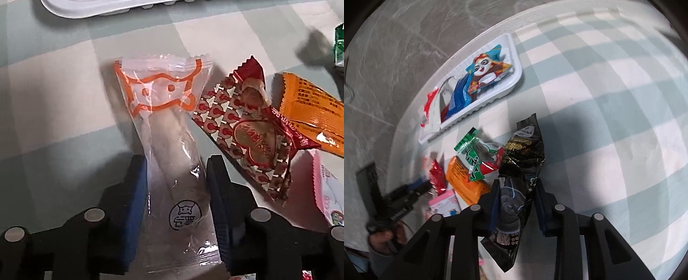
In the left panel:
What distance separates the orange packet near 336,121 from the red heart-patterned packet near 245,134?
About 6.8 centimeters
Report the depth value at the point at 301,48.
About 17.0 centimeters
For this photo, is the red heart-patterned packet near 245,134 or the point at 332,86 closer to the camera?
The red heart-patterned packet near 245,134
